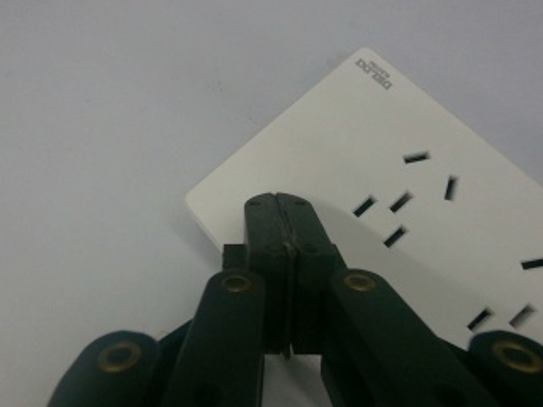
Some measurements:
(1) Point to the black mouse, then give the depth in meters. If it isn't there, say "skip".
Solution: skip
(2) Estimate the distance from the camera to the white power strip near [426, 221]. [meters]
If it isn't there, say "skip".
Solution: Approximately 0.110 metres.
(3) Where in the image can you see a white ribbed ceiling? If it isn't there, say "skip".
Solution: skip
